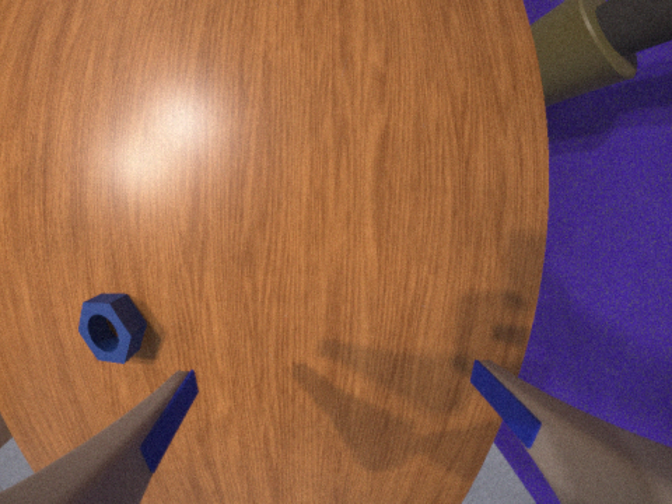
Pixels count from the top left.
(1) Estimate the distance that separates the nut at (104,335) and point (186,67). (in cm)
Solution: 17.2cm
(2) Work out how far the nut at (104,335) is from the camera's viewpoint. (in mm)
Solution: 144mm
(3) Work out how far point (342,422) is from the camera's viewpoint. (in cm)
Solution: 17.6cm
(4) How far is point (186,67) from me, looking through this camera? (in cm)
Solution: 13.3cm
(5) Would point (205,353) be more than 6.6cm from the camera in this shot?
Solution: yes
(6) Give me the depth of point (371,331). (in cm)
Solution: 16.7cm
